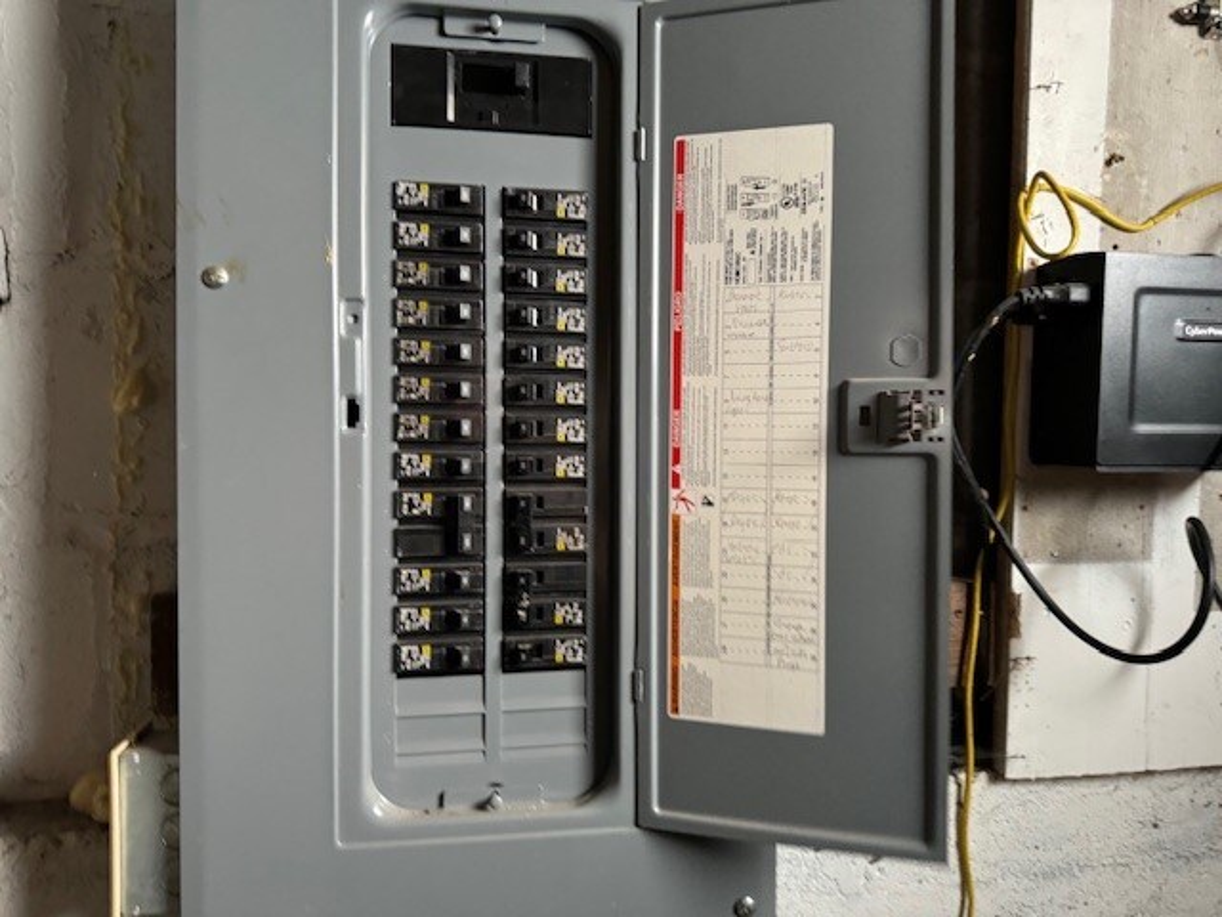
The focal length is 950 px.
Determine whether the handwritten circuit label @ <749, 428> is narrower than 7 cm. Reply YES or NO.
NO
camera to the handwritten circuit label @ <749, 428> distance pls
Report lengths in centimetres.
roughly 61.6 cm
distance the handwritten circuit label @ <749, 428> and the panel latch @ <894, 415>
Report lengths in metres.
roughly 0.091 m
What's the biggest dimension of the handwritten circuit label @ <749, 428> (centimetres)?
roughly 38.9 cm
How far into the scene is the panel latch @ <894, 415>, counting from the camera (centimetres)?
roughly 59.2 cm
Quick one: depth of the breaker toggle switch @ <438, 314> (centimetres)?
roughly 61.7 cm
